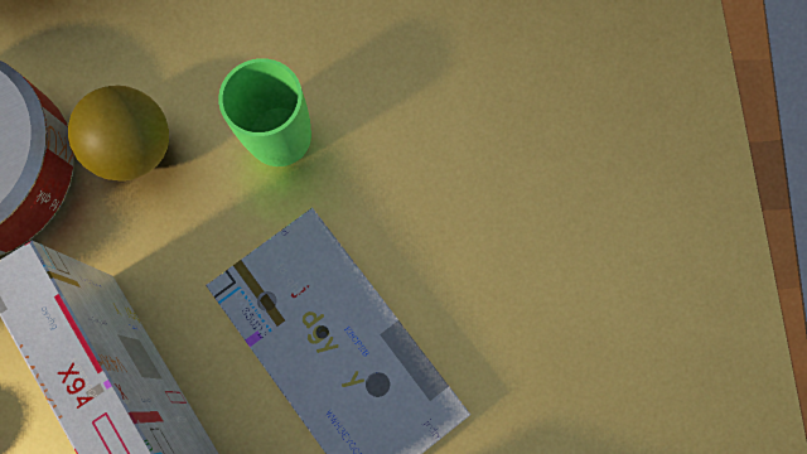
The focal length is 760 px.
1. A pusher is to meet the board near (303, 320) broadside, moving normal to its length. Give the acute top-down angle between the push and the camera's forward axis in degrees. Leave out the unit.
52
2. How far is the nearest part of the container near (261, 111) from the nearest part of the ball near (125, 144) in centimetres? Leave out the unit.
3
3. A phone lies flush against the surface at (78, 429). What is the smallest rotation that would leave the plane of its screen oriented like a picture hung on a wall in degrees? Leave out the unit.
90
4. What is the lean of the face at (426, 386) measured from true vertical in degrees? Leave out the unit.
90
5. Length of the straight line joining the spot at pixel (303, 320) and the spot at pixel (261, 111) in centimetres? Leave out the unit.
10
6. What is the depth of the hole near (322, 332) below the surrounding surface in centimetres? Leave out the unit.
1
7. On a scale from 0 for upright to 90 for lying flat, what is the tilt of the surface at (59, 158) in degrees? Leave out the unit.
0
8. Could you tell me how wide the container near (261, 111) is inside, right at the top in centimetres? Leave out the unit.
3
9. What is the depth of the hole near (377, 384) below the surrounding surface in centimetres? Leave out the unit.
1
